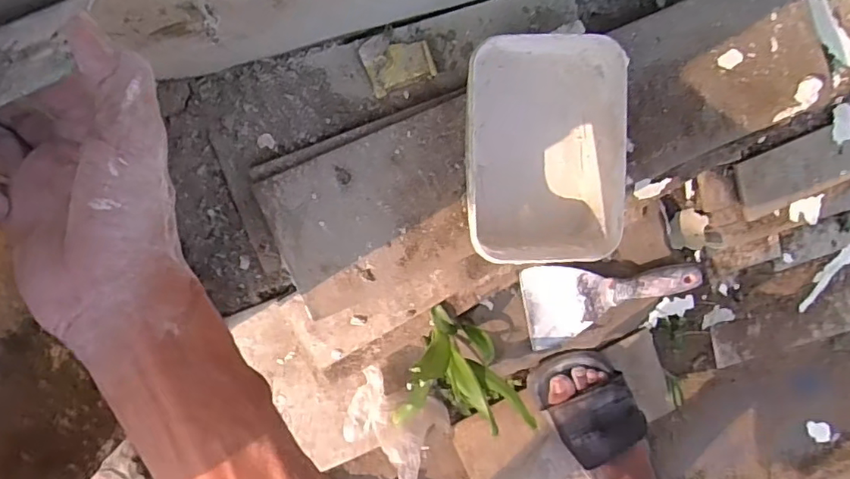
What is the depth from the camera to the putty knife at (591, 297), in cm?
64.1
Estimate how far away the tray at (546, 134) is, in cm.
53.5
